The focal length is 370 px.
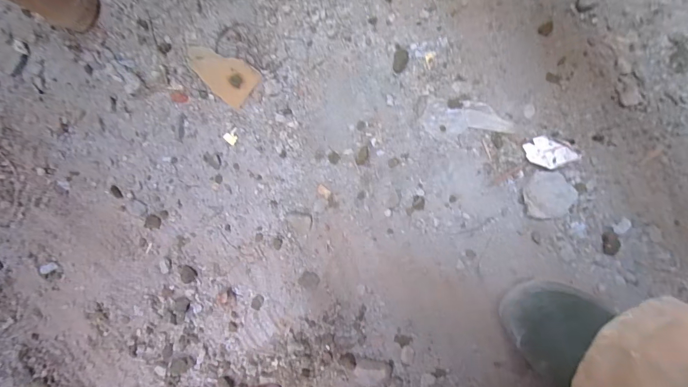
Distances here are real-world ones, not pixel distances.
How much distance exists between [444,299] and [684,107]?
349 millimetres

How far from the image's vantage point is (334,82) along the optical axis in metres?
0.483

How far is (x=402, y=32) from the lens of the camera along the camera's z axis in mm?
470

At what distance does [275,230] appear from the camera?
0.514 meters

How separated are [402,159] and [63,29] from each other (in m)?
0.481

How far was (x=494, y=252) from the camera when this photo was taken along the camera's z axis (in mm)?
468

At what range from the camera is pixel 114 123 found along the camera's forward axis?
520 millimetres

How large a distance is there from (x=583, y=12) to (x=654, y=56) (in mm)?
93

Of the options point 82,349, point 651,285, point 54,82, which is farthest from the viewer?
point 82,349

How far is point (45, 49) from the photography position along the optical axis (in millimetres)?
508

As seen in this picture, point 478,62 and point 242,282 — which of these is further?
point 242,282

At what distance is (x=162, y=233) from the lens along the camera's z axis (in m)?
0.529

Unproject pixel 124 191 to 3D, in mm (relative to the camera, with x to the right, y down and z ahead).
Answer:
(-308, -3, 524)

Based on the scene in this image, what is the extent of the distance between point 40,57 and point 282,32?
333mm

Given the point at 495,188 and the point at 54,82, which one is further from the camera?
the point at 54,82

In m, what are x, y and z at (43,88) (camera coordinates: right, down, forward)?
(-0.410, -0.143, 0.511)

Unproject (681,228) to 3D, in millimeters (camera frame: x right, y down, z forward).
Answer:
(384, 39, 425)

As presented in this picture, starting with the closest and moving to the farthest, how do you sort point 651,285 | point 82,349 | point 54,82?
point 651,285 < point 54,82 < point 82,349

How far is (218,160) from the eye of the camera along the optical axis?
1.687 ft

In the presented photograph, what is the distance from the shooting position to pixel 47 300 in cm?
55.7

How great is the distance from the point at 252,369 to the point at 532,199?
43.8 centimetres

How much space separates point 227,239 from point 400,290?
24.7 centimetres

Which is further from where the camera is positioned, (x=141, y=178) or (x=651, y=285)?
(x=141, y=178)
